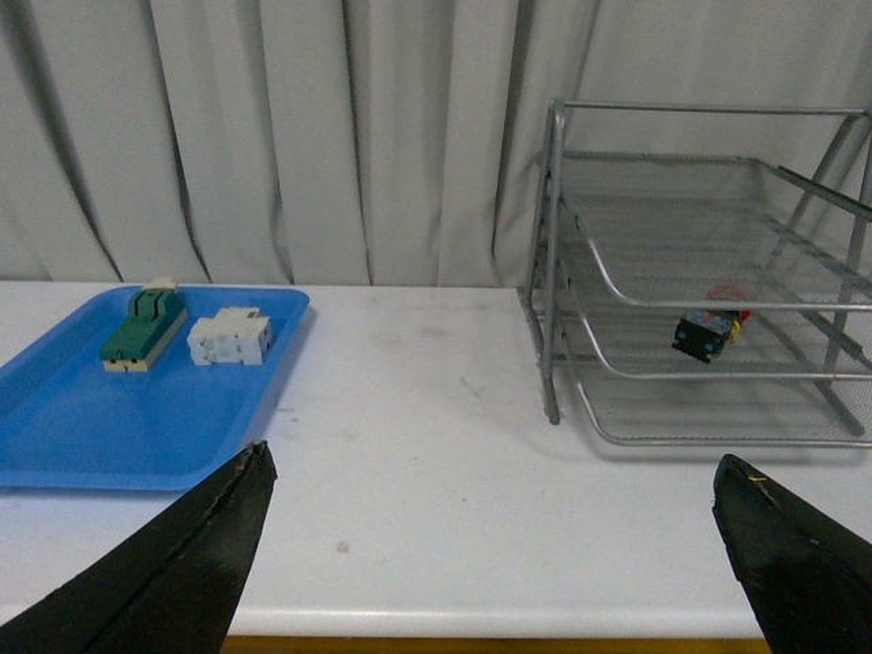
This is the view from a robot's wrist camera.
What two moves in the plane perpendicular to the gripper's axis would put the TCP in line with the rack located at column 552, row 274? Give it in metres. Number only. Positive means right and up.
0.102, -0.138

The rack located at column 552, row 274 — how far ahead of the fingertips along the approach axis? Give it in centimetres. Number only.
39.5

